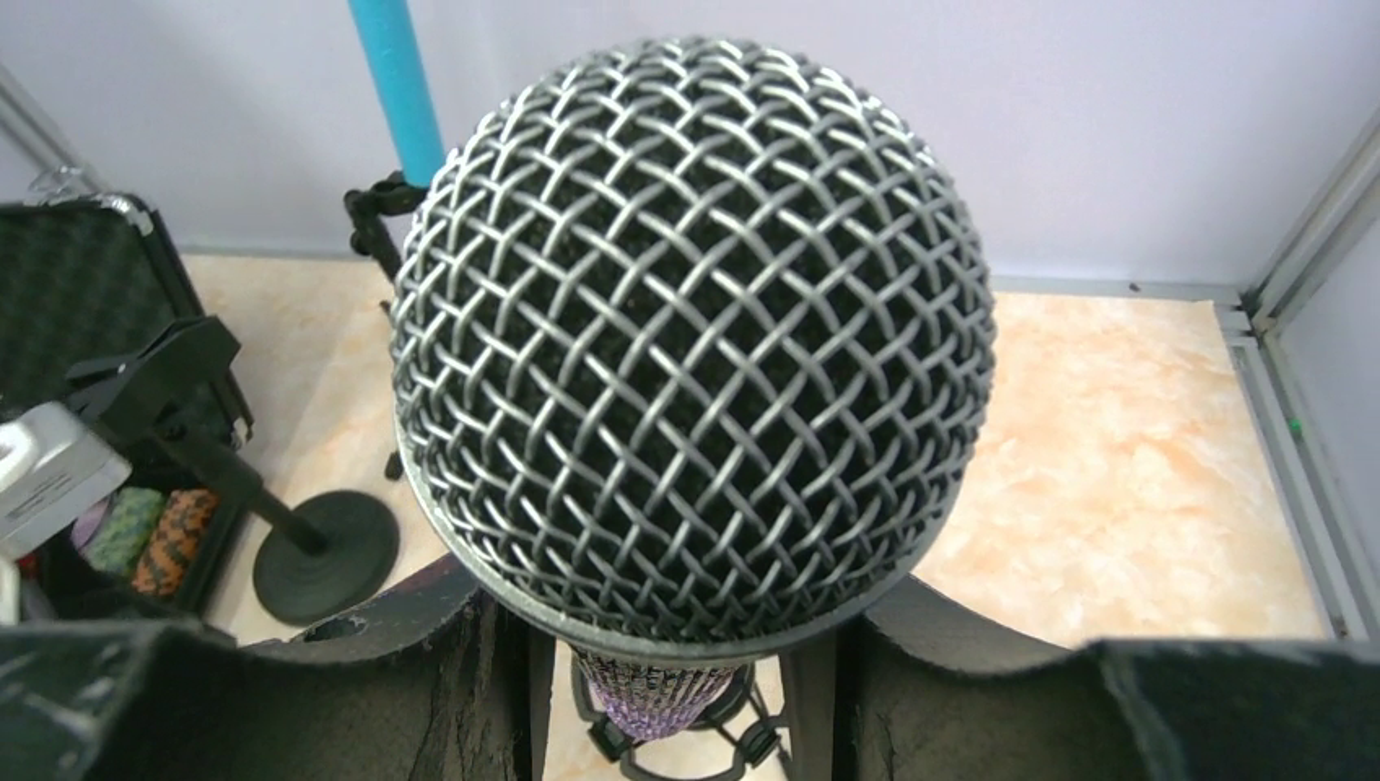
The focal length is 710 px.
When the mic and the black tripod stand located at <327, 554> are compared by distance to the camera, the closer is the mic.
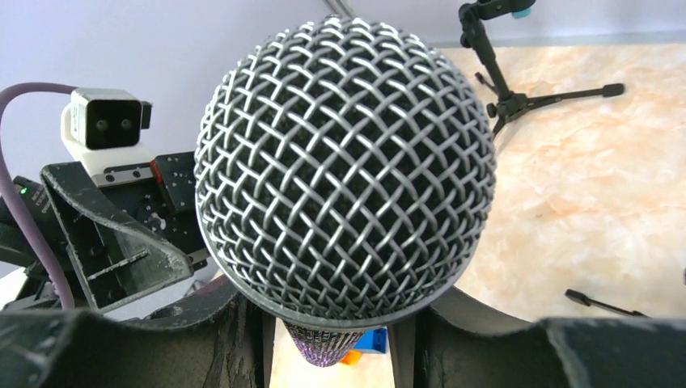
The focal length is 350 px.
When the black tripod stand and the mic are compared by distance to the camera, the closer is the mic.
